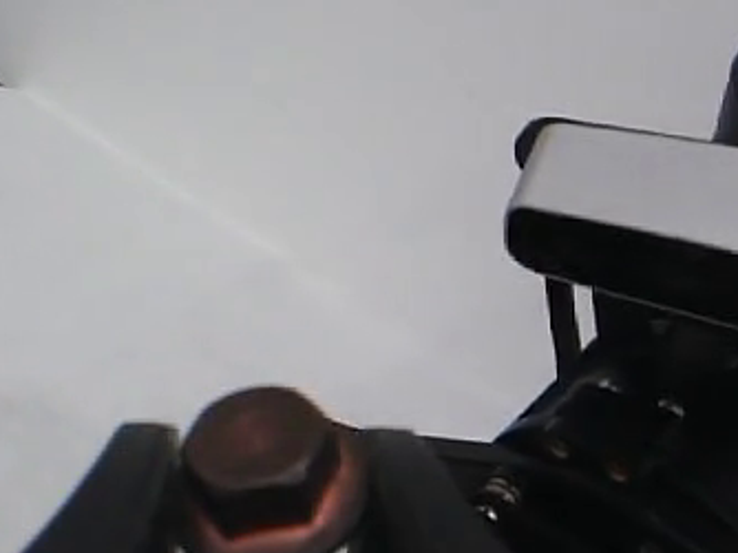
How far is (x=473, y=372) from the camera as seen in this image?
0.779 metres

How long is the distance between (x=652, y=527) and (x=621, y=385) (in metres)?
0.036

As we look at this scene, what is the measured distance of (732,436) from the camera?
0.222 m

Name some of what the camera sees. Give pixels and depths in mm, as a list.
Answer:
- copper-coloured bolt (275, 494): 99 mm

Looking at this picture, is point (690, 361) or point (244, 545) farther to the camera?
point (690, 361)

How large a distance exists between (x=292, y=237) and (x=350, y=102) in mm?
113

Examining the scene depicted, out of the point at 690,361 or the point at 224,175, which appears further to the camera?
the point at 224,175

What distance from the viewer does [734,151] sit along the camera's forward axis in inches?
7.67

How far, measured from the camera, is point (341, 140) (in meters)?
0.776

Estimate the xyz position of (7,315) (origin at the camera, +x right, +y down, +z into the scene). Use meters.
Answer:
(-0.201, 0.022, 0.593)

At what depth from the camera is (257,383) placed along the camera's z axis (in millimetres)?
653

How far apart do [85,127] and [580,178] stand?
0.707m

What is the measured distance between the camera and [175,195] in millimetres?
832

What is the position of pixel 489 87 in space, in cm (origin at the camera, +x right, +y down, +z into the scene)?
(7.9, -12.5, 72.4)

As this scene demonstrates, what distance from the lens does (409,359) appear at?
2.534ft

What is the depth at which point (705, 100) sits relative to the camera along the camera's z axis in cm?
67.4

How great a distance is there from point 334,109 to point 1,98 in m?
0.289

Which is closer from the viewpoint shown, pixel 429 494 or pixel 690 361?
pixel 429 494
